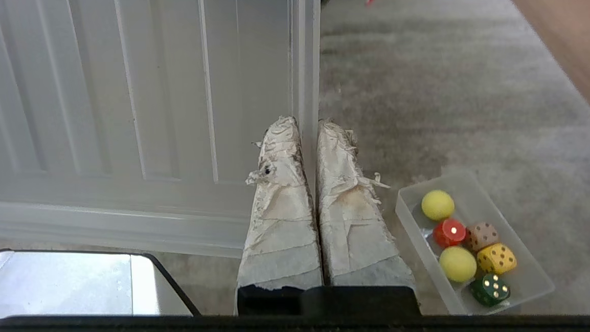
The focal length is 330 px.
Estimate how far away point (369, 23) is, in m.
1.153
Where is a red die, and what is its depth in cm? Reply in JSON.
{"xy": [449, 233], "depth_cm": 66.6}
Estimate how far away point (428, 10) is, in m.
1.183
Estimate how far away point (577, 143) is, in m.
0.844
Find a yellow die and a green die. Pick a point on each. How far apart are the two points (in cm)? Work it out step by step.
Yellow die: at (497, 259), depth: about 63.3 cm
Green die: at (490, 290), depth: about 60.9 cm
Gap in the image plane: about 5.8 cm
Depth gap = 63.3 - 60.9 = 2.4 cm
Distance = sqrt(gap in the image plane^2 + depth gap^2) = sqrt(5.8^2 + 2.4^2) = 6.3 cm
